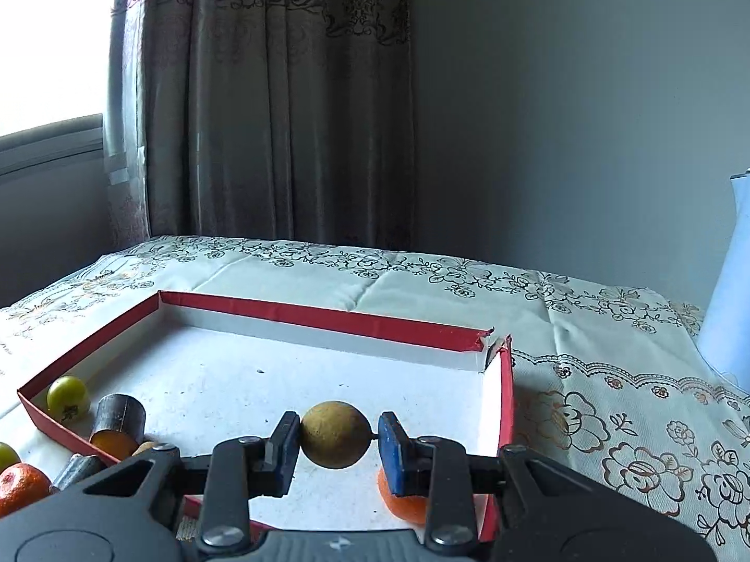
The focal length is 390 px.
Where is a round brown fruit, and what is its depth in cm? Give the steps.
Position in the image: (336, 435)
Endpoints: (309, 459), (358, 410)
Size in the image = √((358 - 309)² + (459 - 410)²) = 69 px
Real size ≈ 2.3 cm
Distance from the camera = focal length × real size / size in the image = 390 × 2.3 / 69 = 13.0 cm
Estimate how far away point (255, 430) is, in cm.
24.5
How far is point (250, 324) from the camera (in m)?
0.344
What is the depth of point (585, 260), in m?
0.896
